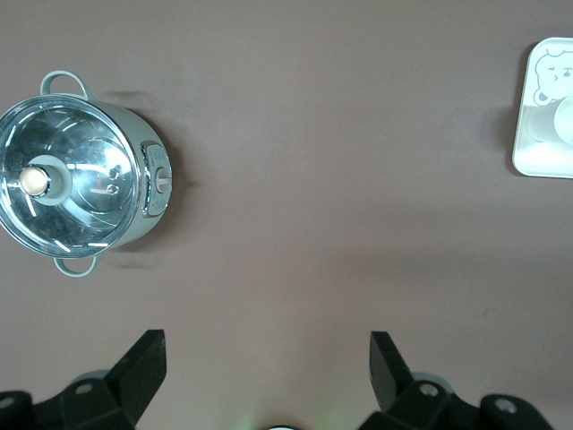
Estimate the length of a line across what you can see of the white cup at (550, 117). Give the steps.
Actual span ≈ 5.8 cm
Edges: (550, 103), (550, 141)
Span in the image = 141 - 103 = 38 px
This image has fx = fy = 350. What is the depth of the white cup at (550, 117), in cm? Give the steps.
Depth = focal length * actual span / span in the image = 350 * 5.8 / 38 = 53.4 cm
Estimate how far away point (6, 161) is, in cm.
52.6
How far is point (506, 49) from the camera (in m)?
0.57
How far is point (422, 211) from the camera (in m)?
0.62
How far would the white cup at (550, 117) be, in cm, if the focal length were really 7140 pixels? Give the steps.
Depth = focal length * actual span / span in the image = 7140 * 5.8 / 38 = 1089.8 cm
